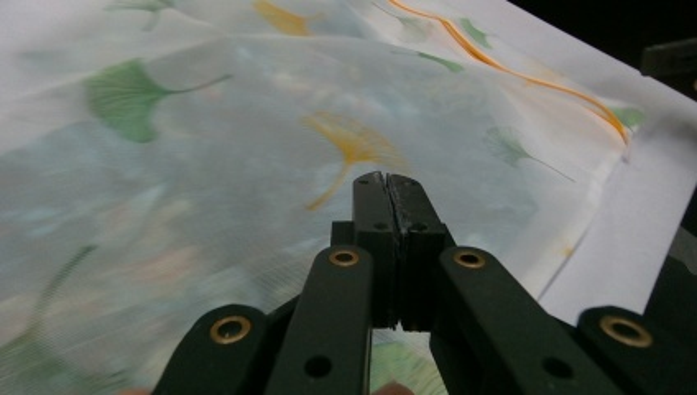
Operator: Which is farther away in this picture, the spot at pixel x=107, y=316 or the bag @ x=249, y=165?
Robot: The bag @ x=249, y=165.
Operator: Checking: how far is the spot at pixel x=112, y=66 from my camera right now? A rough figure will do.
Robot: 201 mm.
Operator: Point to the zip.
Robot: x=528, y=78
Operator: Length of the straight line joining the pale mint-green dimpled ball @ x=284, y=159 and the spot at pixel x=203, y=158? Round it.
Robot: Not visible.
